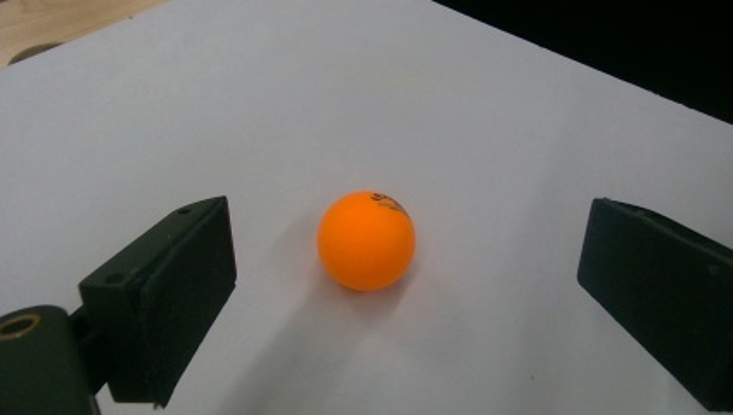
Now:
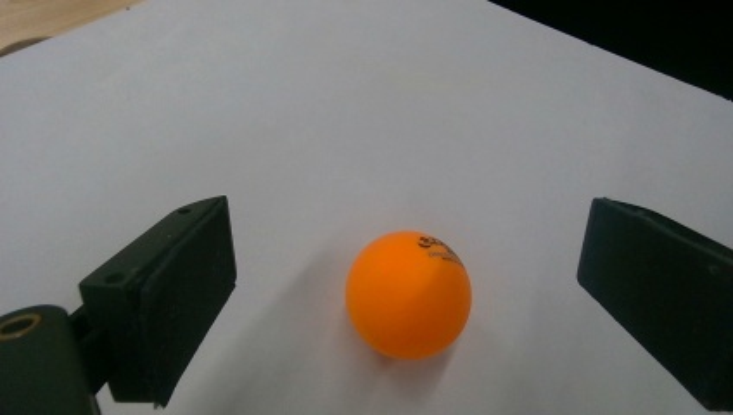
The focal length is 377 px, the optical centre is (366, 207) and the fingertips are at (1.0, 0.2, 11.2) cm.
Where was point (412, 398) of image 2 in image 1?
[370, 323]
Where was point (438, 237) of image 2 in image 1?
[389, 195]
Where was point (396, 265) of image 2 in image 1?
[354, 214]
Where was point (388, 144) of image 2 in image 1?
[359, 133]
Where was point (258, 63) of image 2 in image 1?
[249, 64]
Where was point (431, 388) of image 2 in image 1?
[386, 316]
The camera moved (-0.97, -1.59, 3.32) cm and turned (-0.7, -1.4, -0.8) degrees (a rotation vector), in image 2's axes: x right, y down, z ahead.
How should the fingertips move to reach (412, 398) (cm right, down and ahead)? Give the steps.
Same point in image 1: (370, 323)
Lens distortion: small
Corrected for the turn = (370, 323) rotated by (0.7, 1.4, 0.8) degrees = (378, 318)
Parallax in y = 318 - 398 = -80 px
Pixels from centre = 318 - 207 = 111 px
Depth = (focal length × move down - pixels from centre × move ahead) / parallax = (377 × (-1.59) - 111 × 3.32) / (-80) = (-599.43 - 368.52) / (-80) = -967.95 / (-80) = 12.1 cm
Right of the camera = (x - centre x) × depth / focal length = (412 - 366) × 12.1 / 377 = 1.5 cm
Down from the camera = (y - centre y) × depth / focal length = (398 - 207) × 12.1 / 377 = 6.1 cm
Offset = (right, down, depth) - fingertips = (1.5, 6.1, 12.1) - (1.0, 0.2, 11.2) = (0.5, 5.9, 0.9) cm
If I closed now, would that point be between the fingertips? no
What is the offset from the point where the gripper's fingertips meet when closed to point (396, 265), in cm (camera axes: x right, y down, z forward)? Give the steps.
Same point in image 1: (354, 214)
Lens distortion: small
Corrected for the turn = (354, 214) rotated by (0.7, 1.4, 0.8) degrees = (363, 209)
Parallax in y = 209 - 265 = -56 px
Pixels from centre = 209 - 207 = 2 px
Depth = (focal length × move down - pixels from centre × move ahead) / parallax = (377 × (-1.59) - 2 × 3.32) / (-56) = (-599.43 - 6.64) / (-56) = -606.07 / (-56) = 10.8 cm
Right of the camera = (x - centre x) × depth / focal length = (396 - 366) × 10.8 / 377 = 0.9 cm
Down from the camera = (y - centre y) × depth / focal length = (265 - 207) × 10.8 / 377 = 1.7 cm
Offset = (right, down, depth) - fingertips = (0.9, 1.7, 10.8) - (1.0, 0.2, 11.2) = (-0.1, 1.5, -0.4) cm
If I closed now, would that point be between the fingertips? maybe
